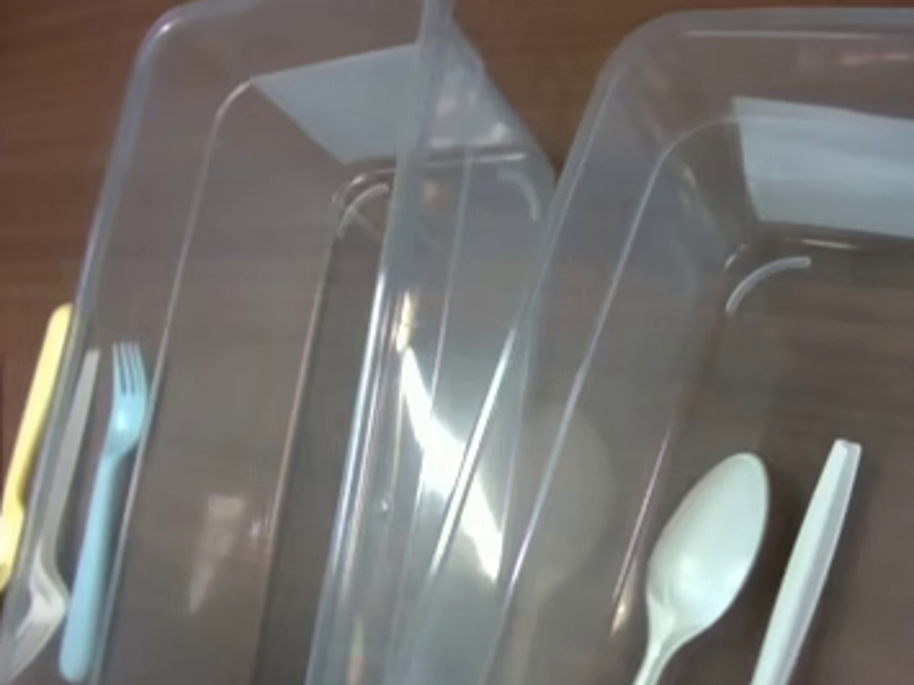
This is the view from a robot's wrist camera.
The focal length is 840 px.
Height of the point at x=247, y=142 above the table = 0.06 meters.
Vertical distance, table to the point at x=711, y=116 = 0.07 meters.
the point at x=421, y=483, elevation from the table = 0.06 meters.
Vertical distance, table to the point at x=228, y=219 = 0.06 meters.
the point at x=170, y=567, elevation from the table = 0.00 meters.
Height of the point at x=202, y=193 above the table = 0.07 meters.
